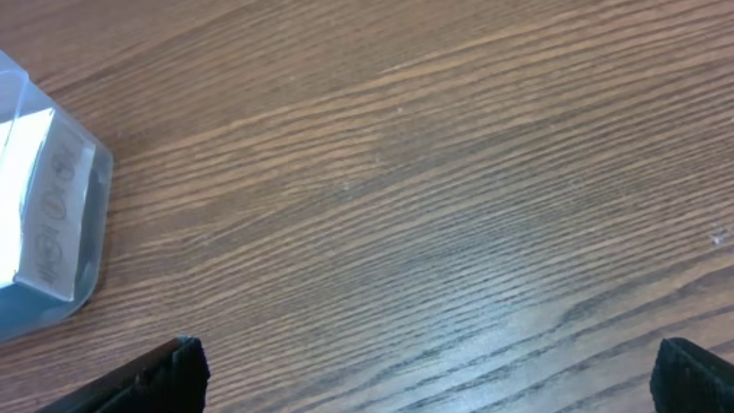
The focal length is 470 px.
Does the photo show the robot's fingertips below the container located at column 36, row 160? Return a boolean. true
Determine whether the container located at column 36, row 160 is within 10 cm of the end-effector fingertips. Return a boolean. false
